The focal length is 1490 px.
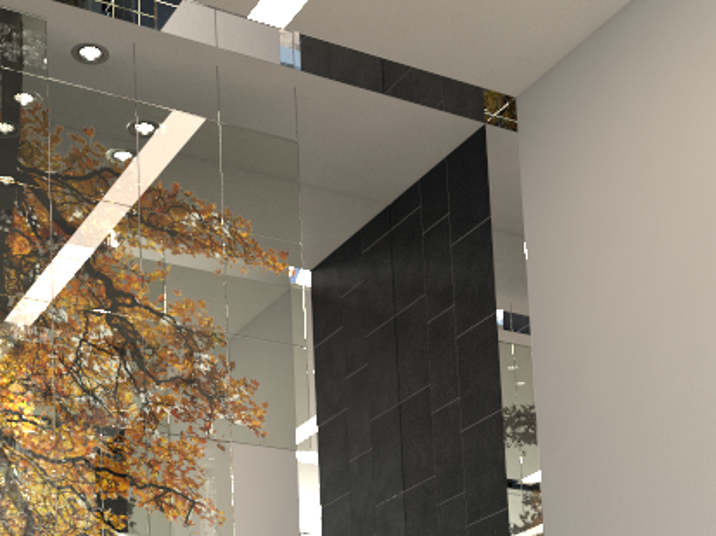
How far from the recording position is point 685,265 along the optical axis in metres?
7.24

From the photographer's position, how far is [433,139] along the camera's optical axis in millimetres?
9158

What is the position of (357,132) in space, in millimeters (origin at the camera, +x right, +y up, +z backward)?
(-2, 725, -9057)

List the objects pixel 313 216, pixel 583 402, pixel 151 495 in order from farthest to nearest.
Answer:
pixel 313 216
pixel 583 402
pixel 151 495

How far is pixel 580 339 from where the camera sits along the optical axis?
7.84 metres

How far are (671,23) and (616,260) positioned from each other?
1.09 m

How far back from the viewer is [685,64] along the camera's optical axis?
7.55m

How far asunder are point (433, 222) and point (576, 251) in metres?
1.50

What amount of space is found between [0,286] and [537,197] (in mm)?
2893

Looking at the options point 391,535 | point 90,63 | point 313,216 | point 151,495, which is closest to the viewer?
point 151,495

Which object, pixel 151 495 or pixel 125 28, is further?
pixel 125 28

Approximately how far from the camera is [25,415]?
7.07 metres

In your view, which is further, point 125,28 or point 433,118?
point 433,118

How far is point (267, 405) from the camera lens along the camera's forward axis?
775 centimetres

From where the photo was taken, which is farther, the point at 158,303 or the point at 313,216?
the point at 313,216

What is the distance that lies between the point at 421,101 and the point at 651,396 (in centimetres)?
236

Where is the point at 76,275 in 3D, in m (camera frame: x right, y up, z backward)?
(-1.34, -0.05, -7.50)

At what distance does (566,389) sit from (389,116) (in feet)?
6.47

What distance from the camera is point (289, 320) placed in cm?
802

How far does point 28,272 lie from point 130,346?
1.88 ft

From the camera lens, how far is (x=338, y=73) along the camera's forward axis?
335 inches

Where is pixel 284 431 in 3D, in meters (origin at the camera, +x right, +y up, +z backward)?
(-0.38, -0.80, -7.74)

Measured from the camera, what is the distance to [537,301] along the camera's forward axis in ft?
27.0
